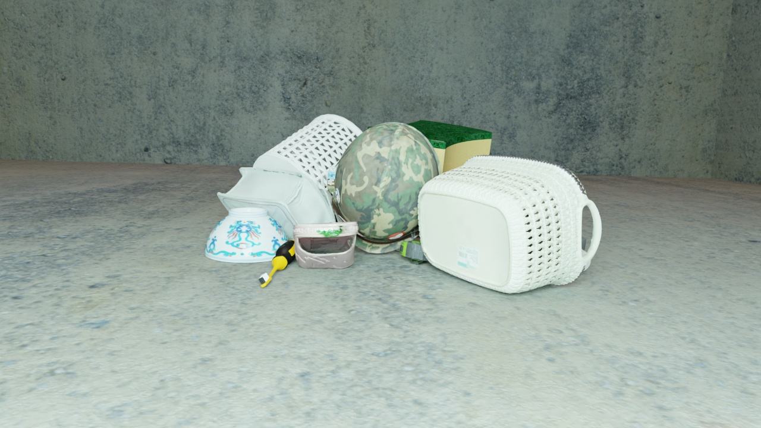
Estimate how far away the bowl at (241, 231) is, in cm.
93.0
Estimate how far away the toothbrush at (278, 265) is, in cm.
82.7
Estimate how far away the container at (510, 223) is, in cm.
79.5
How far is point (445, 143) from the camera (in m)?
1.183
